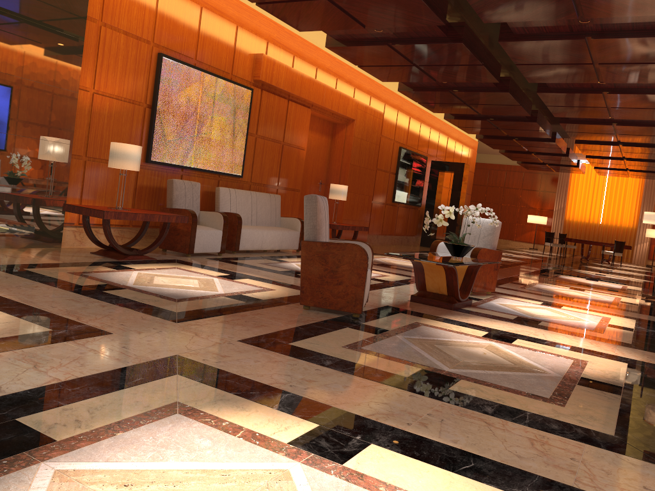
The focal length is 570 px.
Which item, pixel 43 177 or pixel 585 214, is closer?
pixel 43 177

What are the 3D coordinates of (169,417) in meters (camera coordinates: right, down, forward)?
(-0.62, 0.76, 2.21)

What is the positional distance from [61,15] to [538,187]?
2332 cm

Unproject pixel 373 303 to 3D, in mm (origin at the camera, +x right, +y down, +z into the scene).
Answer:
(439, 779, 5439)

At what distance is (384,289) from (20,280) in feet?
12.2

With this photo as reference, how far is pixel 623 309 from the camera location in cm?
758

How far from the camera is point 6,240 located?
5974 millimetres

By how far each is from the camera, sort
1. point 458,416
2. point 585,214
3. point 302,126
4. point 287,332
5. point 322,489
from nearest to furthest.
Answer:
1. point 322,489
2. point 458,416
3. point 287,332
4. point 302,126
5. point 585,214

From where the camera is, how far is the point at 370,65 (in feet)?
31.2

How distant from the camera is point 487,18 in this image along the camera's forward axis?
6.64 m

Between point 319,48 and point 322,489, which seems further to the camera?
point 319,48

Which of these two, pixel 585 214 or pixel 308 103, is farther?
pixel 585 214

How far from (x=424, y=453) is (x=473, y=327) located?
9.33ft

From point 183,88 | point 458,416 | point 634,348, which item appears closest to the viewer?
point 458,416

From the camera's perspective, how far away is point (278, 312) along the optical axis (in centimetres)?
445

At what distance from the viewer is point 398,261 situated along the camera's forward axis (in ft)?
34.5

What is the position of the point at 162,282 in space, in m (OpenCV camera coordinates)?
(-1.50, 0.54, 5.16)

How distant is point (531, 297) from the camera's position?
24.8ft

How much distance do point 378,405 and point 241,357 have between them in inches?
34.5

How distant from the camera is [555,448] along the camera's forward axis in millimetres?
2395

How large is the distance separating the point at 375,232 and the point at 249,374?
37.1 ft

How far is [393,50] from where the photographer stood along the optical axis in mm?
8423

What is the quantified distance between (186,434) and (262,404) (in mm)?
459
